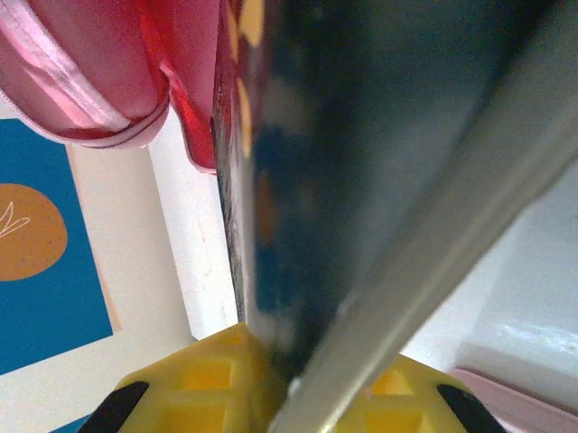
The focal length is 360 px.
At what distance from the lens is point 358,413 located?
0.184 feet

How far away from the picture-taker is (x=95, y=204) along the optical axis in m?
0.653

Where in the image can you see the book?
(361, 135)

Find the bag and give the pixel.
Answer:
(90,63)

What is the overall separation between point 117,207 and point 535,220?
0.681 m

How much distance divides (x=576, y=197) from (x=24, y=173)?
2.408 feet

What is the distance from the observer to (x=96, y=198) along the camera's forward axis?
65.5 cm

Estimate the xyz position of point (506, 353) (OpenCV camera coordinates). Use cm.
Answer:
(9.7, 6.1, 15.5)

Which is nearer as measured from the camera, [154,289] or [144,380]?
[144,380]

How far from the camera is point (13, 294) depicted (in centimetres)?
58.7

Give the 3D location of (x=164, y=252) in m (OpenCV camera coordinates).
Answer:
(-0.246, 0.071, 0.711)

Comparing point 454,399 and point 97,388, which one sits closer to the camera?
point 454,399

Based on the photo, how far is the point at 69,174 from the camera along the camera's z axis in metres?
0.635

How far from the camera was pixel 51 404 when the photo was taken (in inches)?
23.90

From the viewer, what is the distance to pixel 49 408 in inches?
23.80

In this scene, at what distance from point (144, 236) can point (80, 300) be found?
0.514 ft

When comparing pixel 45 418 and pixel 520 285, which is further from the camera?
pixel 45 418

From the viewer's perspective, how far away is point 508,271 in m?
0.147

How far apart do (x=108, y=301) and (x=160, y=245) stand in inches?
5.42
